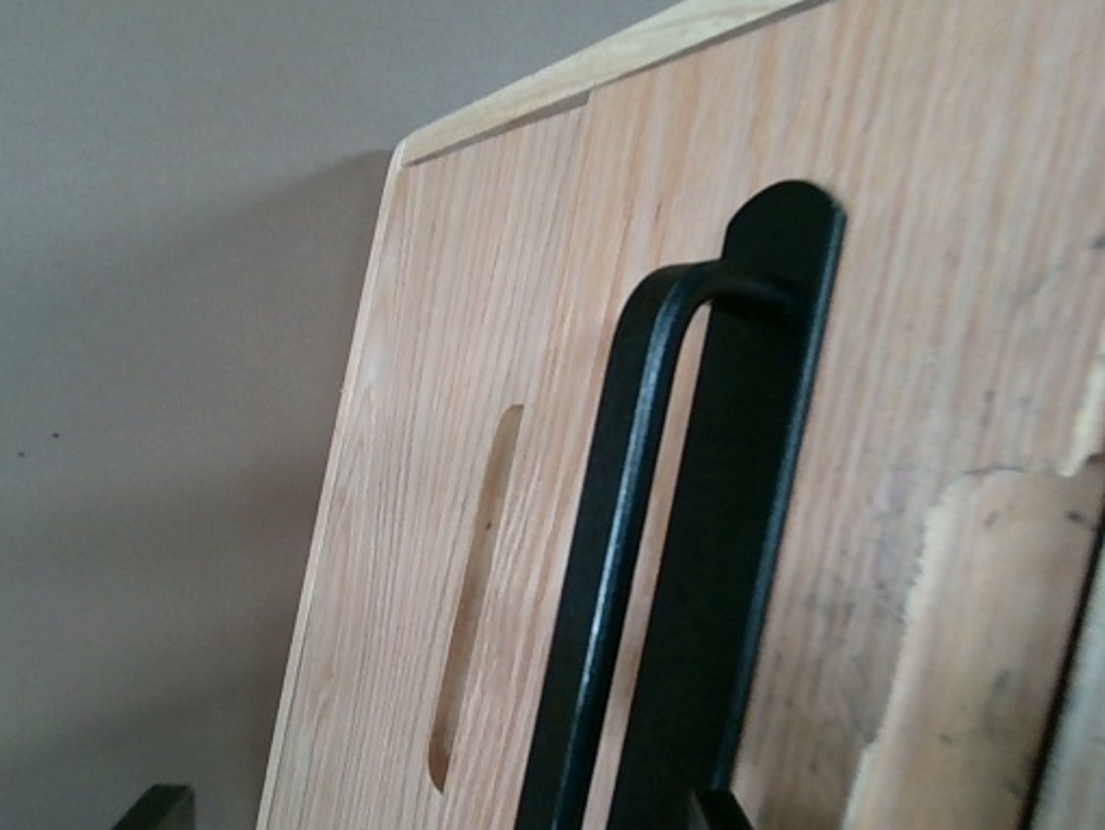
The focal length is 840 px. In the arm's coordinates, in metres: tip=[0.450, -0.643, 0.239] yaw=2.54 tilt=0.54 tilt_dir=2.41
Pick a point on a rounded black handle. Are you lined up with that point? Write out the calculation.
Rounded black handle: at (687, 631)
Spot straight below the gripper: (183, 503)
Gap right in the picture ≈ 0.049 m
Gap up in the picture ≈ 0.022 m (measured in the arm's xy plane; from this camera angle, the point appears below the landing spot)
Picture right, in the arm's axes = (cos(yaw), sin(yaw)) = (cos(2.54), sin(2.54)) = (-0.824, 0.566)
Picture up, in the arm's axes = (-sin(yaw), cos(yaw)) = (-0.566, -0.824)
Move = gap right × picture right + gap up × picture up = 0.049 × (-0.824, 0.566) + 0.022 × (-0.566, -0.824) = (-0.053, 0.010) m
Target = tip + move = (0.450, -0.643) + (-0.053, 0.010) = (0.397, -0.633) m
Distance to move = √((-0.053)² + 0.010²) = 0.054 m
Lined up (within 0.02 m)? 0.054 ≥ 0.02, so no
